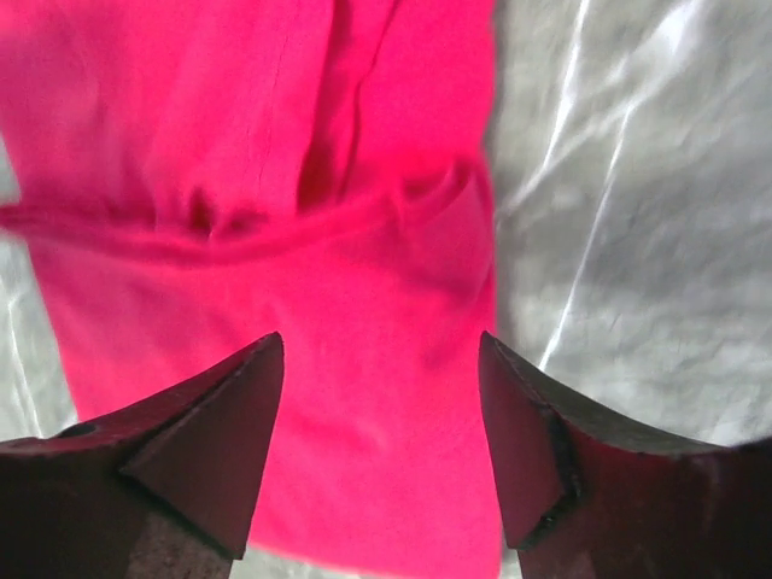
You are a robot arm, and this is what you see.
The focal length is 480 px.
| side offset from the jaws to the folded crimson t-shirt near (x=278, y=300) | 1.8 inches left. |
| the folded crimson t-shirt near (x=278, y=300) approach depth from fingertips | 1.7 inches. |
